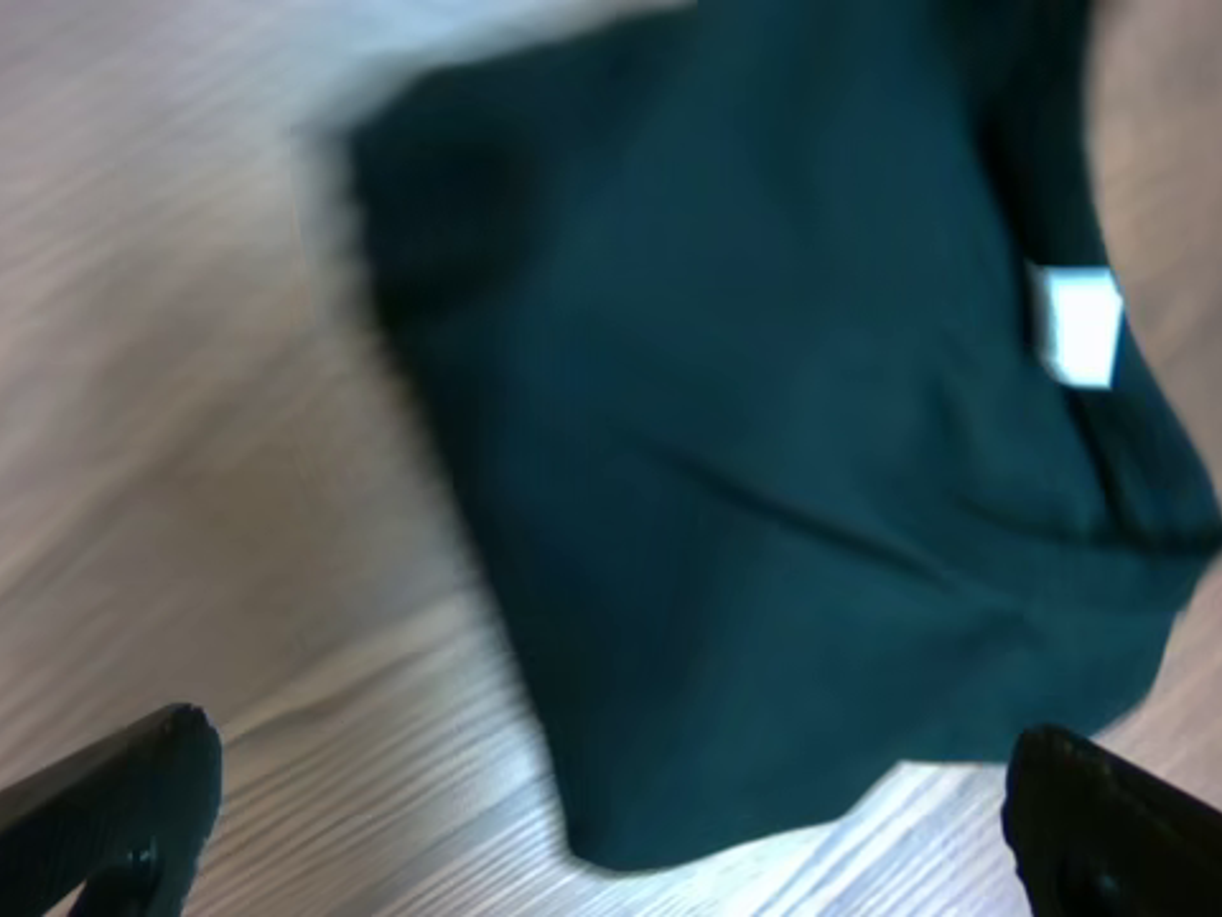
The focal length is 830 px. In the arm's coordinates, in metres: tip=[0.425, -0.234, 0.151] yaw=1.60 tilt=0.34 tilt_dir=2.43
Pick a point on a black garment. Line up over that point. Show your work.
Black garment: pixel (846, 546)
Where the gripper would land: (493, 468)
Error right in the picture: about 0.116 m
Error up in the picture: about -0.031 m
Picture right, in the arm's axes = (cos(yaw), sin(yaw)) = (cos(1.60), sin(1.60)) = (-0.029, 1.000)
Picture up, in the arm's axes = (-sin(yaw), cos(yaw)) = (-1.000, -0.029)
Move = error right * picture right + error up * picture up = 0.116 * (-0.029, 1.000) + (-0.031) * (-1.000, -0.029) = (0.028, 0.117) m
Goal = tip + move = (0.425, -0.234) + (0.028, 0.117) = (0.453, -0.117) m
Length of the move = sqrt(0.028^2 + 0.117^2) = 0.120 m
Lined up before the move (within 0.02 m)? 0.120 >= 0.02, so no
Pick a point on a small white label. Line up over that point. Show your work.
Small white label: pixel (1078, 296)
Where the gripper would land: (493, 468)
Error right in the picture: about 0.195 m
Error up in the picture: about 0.051 m
Picture right, in the arm's axes = (cos(yaw), sin(yaw)) = (cos(1.60), sin(1.60)) = (-0.029, 1.000)
Picture up, in the arm's axes = (-sin(yaw), cos(yaw)) = (-1.000, -0.029)
Move = error right * picture right + error up * picture up = 0.195 * (-0.029, 1.000) + 0.051 * (-1.000, -0.029) = (-0.057, 0.194) m
Goal = tip + move = (0.425, -0.234) + (-0.057, 0.194) = (0.368, -0.040) m
Length of the move = sqrt((-0.057)^2 + 0.194^2) = 0.202 m
Lined up before the move (within 0.02 m)? 0.202 >= 0.02, so no
